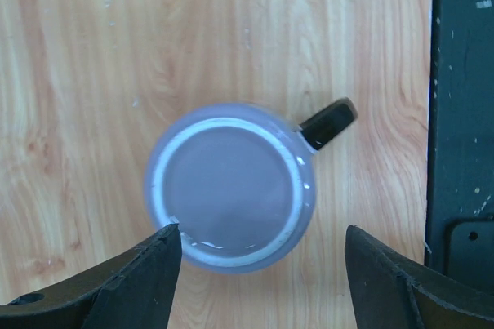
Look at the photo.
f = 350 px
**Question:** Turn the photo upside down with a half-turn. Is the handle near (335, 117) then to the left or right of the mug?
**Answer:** left

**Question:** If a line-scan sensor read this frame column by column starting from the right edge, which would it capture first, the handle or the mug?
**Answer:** the handle

